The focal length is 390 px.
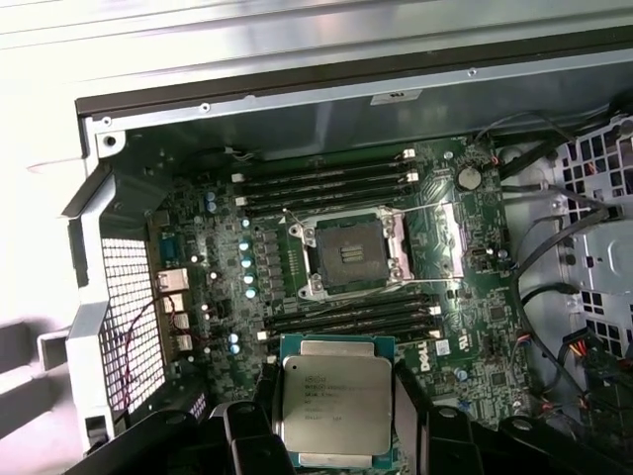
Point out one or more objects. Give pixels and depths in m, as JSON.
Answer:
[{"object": "cpu cover", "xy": [401, 242], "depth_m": 0.337}]

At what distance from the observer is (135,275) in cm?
27.9

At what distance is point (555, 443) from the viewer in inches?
3.72

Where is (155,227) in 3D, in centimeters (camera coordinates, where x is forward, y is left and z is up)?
(32.4, 13.2, 1.5)

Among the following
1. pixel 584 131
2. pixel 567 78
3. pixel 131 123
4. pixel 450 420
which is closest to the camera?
pixel 450 420

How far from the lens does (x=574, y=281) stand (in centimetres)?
35.9

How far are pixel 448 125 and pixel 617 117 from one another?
4.89 inches

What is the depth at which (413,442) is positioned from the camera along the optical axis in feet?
0.374

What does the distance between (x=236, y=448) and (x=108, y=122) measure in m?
0.174

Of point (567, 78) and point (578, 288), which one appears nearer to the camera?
point (567, 78)

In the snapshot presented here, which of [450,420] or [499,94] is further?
[499,94]

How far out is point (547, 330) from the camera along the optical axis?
364mm

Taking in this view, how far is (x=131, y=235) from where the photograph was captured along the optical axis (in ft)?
0.925

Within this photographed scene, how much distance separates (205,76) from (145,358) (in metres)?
0.256

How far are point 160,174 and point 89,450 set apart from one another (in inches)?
6.93

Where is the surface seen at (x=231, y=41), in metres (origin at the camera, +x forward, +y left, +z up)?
(0.369, 0.078, 0.193)

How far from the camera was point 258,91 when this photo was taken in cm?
19.6

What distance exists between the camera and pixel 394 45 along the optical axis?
0.371 m
